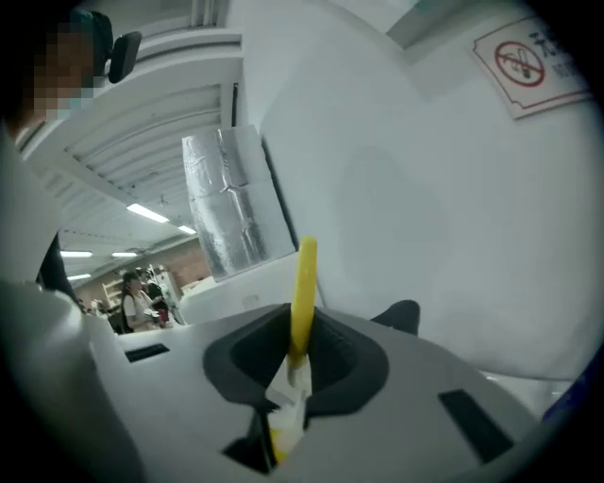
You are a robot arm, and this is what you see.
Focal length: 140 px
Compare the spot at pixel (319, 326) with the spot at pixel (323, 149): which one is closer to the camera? The spot at pixel (319, 326) is closer.
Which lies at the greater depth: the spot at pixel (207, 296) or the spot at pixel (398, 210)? The farther one is the spot at pixel (207, 296).
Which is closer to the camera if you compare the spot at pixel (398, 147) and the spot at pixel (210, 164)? The spot at pixel (398, 147) is closest.
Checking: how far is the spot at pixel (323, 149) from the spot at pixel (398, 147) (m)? It comes to 0.20 metres.
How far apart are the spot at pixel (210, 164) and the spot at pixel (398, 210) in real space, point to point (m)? Straight line: 0.70 metres.
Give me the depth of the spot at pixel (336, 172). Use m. Close to 0.32 metres.
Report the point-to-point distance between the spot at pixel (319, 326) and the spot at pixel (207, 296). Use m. My estimate is 0.48 metres.
